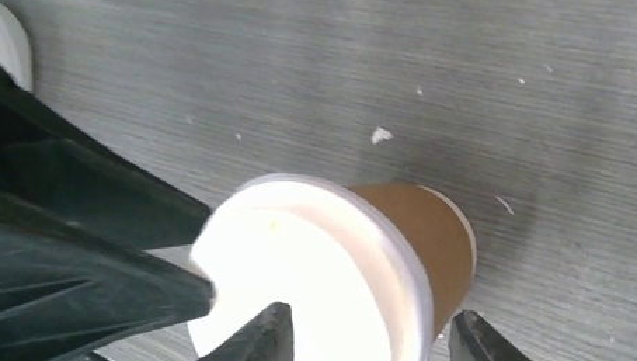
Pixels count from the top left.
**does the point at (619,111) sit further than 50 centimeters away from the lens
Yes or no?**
no

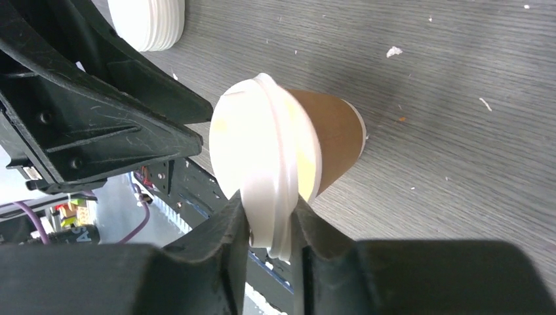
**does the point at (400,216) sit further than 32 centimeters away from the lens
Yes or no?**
no

